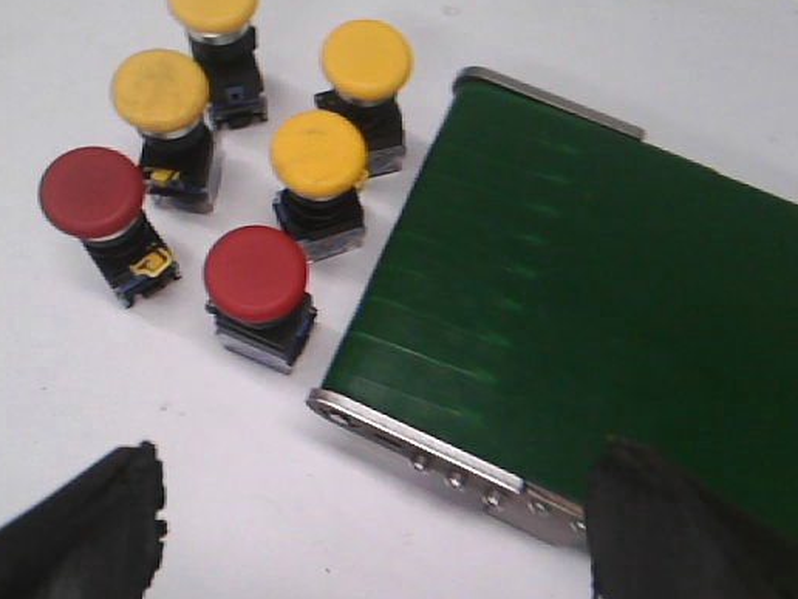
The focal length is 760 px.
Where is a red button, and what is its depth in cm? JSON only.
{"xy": [93, 184], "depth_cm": 28.7}
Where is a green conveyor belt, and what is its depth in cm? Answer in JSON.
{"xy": [579, 285], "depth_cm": 29.3}
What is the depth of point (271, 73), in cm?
40.0
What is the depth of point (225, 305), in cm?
27.5
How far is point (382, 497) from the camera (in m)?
0.330
